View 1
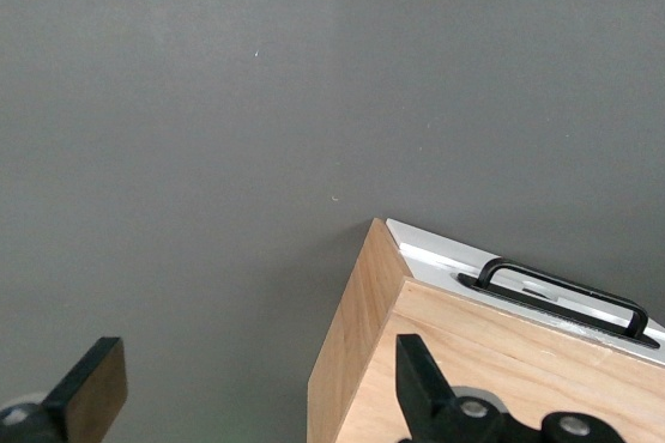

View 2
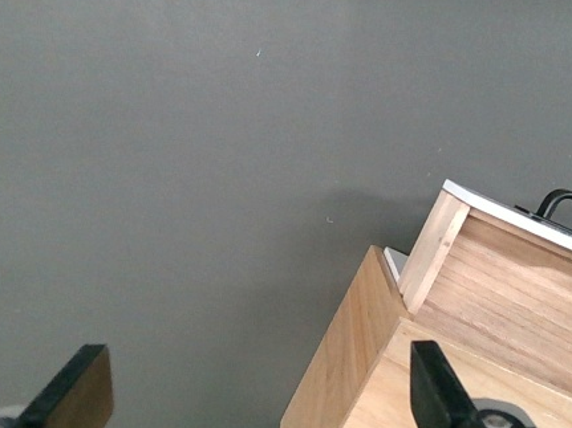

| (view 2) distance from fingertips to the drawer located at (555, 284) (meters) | 0.396 |
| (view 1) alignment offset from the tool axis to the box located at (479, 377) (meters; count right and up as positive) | (0.176, -0.124) |
